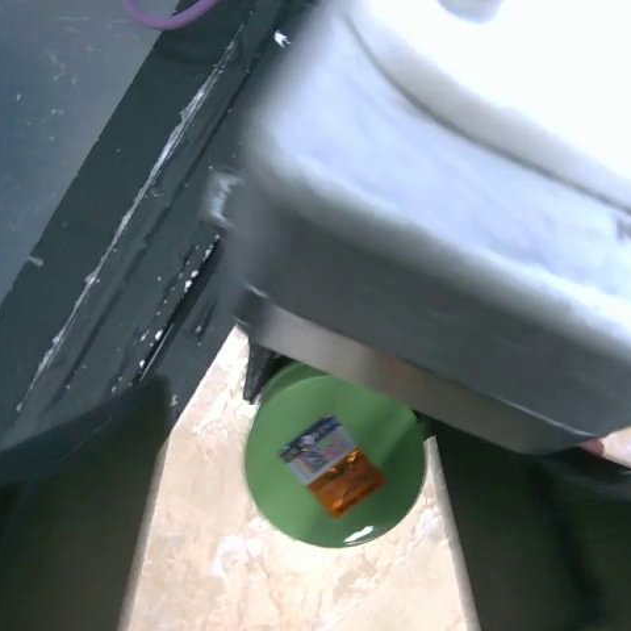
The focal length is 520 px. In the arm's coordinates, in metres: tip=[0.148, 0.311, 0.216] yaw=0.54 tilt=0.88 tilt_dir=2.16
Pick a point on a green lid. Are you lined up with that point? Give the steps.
Green lid: at (306, 406)
Where the gripper would land if it went straight down: (296, 385)
Offset right in the picture ≈ 0.004 m
Offset up in the picture ≈ -0.003 m
Picture right, in the arm's axes = (cos(yaw), sin(yaw)) = (cos(0.54), sin(0.54)) = (0.858, 0.514)
Picture up, in the arm's axes = (-sin(yaw), cos(yaw)) = (-0.514, 0.858)
Move = offset right × picture right + offset up × picture up = 0.004 × (0.858, 0.514) + (-0.003) × (-0.514, 0.858) = (0.005, -0.001) m
Target = tip + move = (0.148, 0.311) + (0.005, -0.001) = (0.153, 0.310) m
Distance to move = √(0.005² + (-0.001)²) = 0.005 m
Lined up (within 0.02 m)? 0.005 < 0.02, so yes
